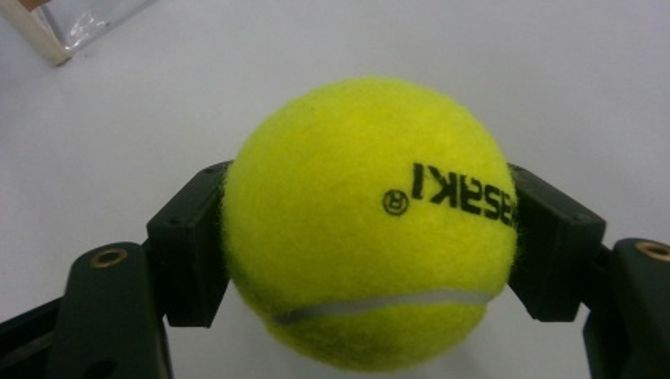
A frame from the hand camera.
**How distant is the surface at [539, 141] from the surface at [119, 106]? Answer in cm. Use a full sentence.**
The vector from the surface at [119, 106] to the surface at [539, 141] has a length of 20.9 cm.

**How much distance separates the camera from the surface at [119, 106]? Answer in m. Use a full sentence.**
The range from the camera to the surface at [119, 106] is 0.175 m.

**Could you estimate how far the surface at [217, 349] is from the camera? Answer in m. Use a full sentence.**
The surface at [217, 349] has a depth from the camera of 0.144 m.

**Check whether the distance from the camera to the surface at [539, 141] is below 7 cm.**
no

